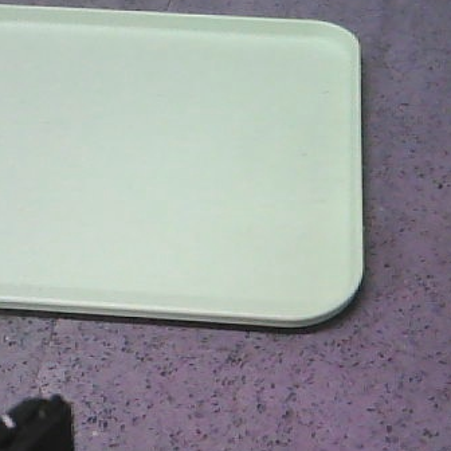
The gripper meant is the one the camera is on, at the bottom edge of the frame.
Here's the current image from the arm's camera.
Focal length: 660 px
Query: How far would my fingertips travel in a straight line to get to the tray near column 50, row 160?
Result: 12.0 inches.
